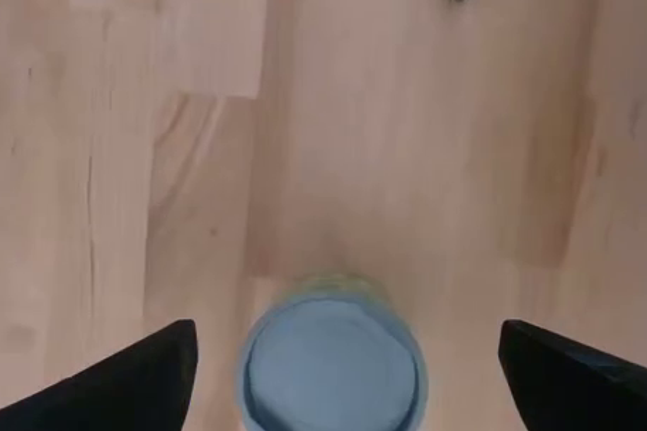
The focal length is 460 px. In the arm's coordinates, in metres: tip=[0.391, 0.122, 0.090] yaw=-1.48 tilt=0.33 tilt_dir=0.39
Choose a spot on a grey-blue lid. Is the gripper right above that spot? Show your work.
Grey-blue lid: at (333, 369)
Going straight down, the gripper lands at: (358, 307)
Gap right in the image: about -0.009 m
Gap up in the image: about -0.021 m
Image right, in the arm's axes = (cos(yaw), sin(yaw)) = (cos(-1.48), sin(-1.48)) = (0.091, -0.996)
Image up, in the arm's axes = (-sin(yaw), cos(yaw)) = (0.996, 0.091)
Move = gap right * image right + gap up * image up = -0.009 * (0.091, -0.996) + (-0.021) * (0.996, 0.091) = (-0.022, 0.007) m
New position = tip + move = (0.391, 0.122) + (-0.022, 0.007) = (0.369, 0.129) m
Distance to move = sqrt((-0.022)^2 + 0.007^2) = 0.023 m
Lined up (within 0.02 m)? 0.023 >= 0.02, so no
